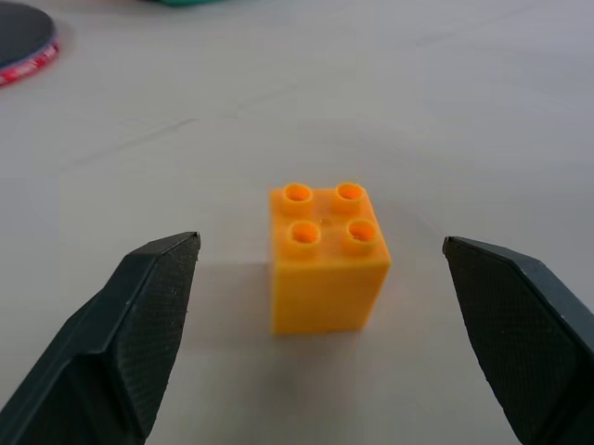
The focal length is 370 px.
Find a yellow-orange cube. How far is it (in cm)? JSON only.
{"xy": [327, 259], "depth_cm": 10.3}
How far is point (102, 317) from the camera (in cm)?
6.0
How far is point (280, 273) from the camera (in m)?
0.10
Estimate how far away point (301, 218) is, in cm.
11.5
